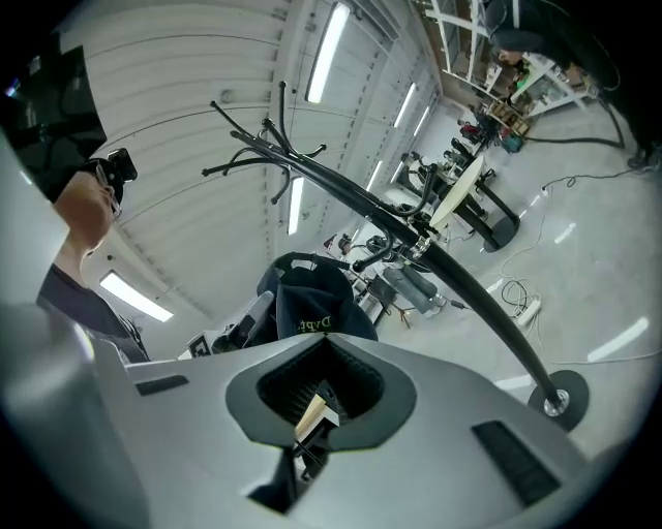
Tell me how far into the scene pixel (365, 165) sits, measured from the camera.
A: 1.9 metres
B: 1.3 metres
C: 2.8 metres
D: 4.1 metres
D
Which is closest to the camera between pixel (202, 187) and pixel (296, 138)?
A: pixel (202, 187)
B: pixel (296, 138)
A
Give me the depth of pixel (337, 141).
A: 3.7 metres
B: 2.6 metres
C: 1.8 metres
B
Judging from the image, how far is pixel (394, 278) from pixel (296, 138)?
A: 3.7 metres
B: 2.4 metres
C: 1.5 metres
B
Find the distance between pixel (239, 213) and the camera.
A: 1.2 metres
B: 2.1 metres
B
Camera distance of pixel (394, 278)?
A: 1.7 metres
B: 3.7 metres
A
